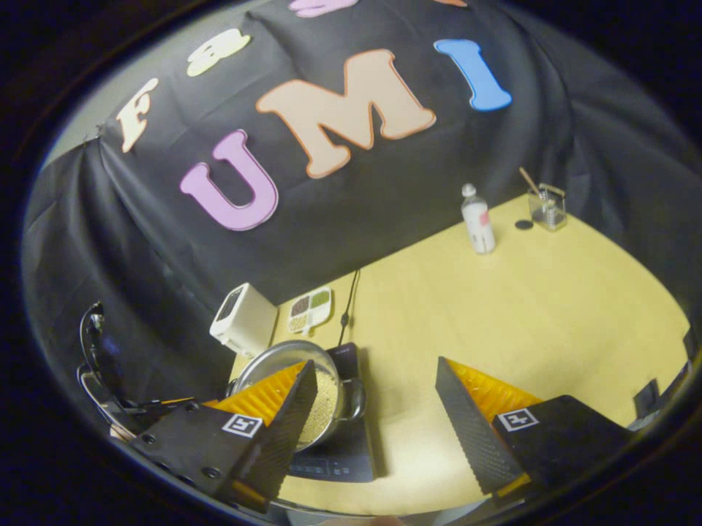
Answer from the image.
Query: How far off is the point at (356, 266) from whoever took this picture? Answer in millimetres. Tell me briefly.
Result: 727 millimeters.
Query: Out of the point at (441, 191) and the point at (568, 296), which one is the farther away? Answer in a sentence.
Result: I'd go with the point at (441, 191).
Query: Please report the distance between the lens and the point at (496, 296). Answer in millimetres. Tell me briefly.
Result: Looks like 402 millimeters.
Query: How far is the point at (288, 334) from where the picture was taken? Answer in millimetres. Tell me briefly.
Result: About 660 millimeters.
